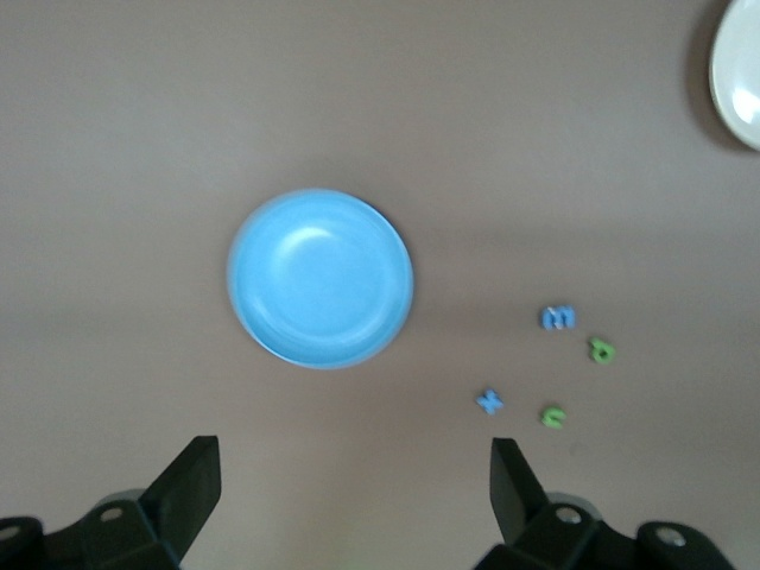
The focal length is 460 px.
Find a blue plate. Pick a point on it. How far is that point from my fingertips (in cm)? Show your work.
Where the fingertips would meet: at (354, 464), depth ≈ 16.4 cm
Blue plate: at (321, 278), depth ≈ 53.0 cm
Forward = object depth − fingertip depth = 53.0 − 16.4 = 36.6 cm
Right of the fingertips ≈ -6.2 cm
Down from the fingertips ≈ -7.6 cm
Straight-line distance = √(forward² + right² + down²) = √(36.6² + (-6.2)² + (-7.6)²) = 37.9 cm
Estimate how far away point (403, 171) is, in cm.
51.7
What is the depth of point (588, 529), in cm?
10.0
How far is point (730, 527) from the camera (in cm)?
64.9
